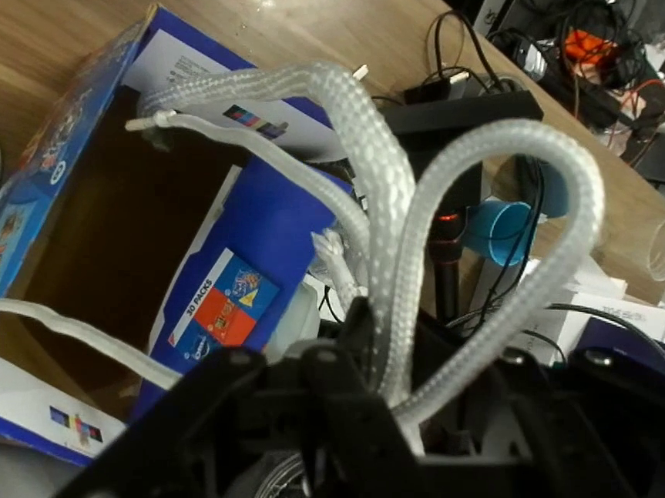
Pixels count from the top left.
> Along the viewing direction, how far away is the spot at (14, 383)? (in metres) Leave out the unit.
0.333
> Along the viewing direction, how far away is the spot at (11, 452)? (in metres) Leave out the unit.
0.542
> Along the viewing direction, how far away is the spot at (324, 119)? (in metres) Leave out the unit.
0.338
